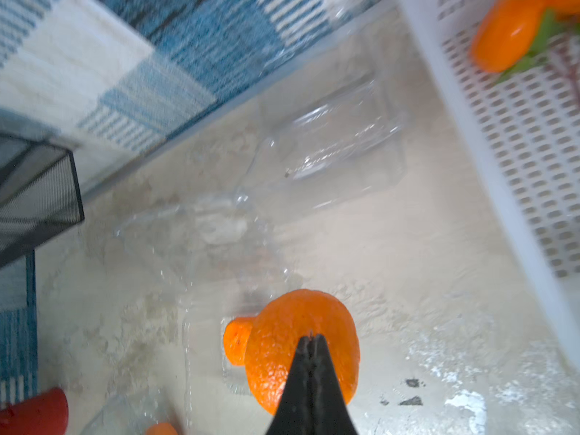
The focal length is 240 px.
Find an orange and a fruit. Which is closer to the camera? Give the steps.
Orange: at (508, 28), depth ≈ 20.6 cm
Fruit: at (238, 330), depth ≈ 30.1 cm
Compare the depths: 20.6 < 30.1
Closer to the camera: orange
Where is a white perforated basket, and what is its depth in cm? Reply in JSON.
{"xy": [569, 168], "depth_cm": 22.5}
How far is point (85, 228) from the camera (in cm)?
49.2
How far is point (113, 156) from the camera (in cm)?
46.7
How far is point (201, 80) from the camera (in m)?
0.37
